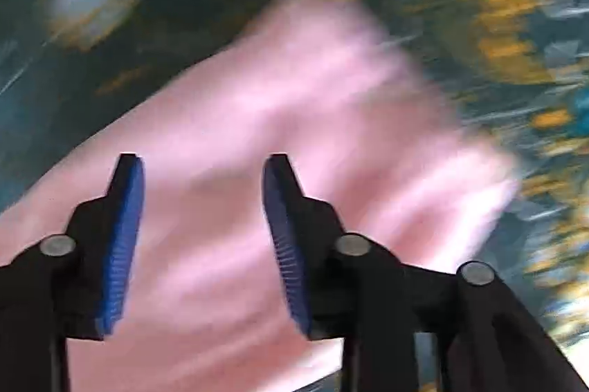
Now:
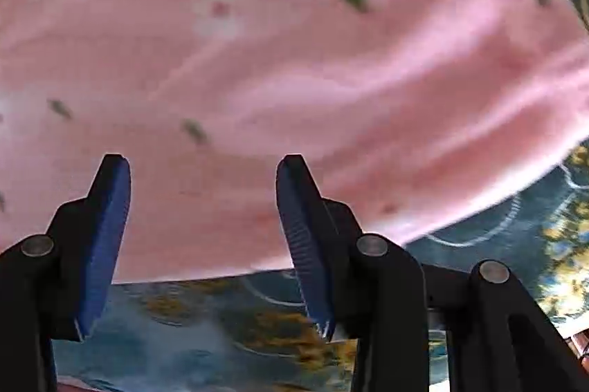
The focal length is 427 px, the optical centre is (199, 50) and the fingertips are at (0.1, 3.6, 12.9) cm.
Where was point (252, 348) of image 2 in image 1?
out of view
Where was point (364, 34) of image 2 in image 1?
[228, 211]
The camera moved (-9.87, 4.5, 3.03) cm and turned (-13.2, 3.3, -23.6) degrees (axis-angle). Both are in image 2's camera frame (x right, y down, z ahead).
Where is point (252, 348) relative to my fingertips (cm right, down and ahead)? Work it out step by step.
Match in image 1: out of view, so can't triangulate
Depth ≈ 25.2 cm
Right of the camera ≈ 3.8 cm
Down from the camera ≈ 21.6 cm
From the fingertips = (right, down, depth) - fingertips = (3.8, 21.6, 25.2) - (0.1, 3.6, 12.9) = (3.7, 18.0, 12.3) cm
Is that point where the fingertips would close? no
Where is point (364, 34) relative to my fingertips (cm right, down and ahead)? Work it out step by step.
Match in image 1: (228, 211)
Lens distortion: small
With the camera's turn undone = (228, 211) rotated by (13.2, -3.3, 23.6) degrees = (159, 102)
Parallax in x = 159 - 364 = -205 px
Pixels from centre = 159 - 199 = -40 px
Depth = (focal length × move right - pixels from centre × move ahead) / parallax = (427 × (-9.87) - (-40) × 3.03) / (-205) = (-4214.49 - (-121.2)) / (-205) = -4093.29 / (-205) = 20.0 cm
Right of the camera ≈ 8.2 cm
Down from the camera ≈ -0.8 cm
From the fingertips = (right, down, depth) - fingertips = (8.2, -0.8, 20.0) - (0.1, 3.6, 12.9) = (8.1, -4.4, 7.1) cm
Is that point where the fingertips would close? no
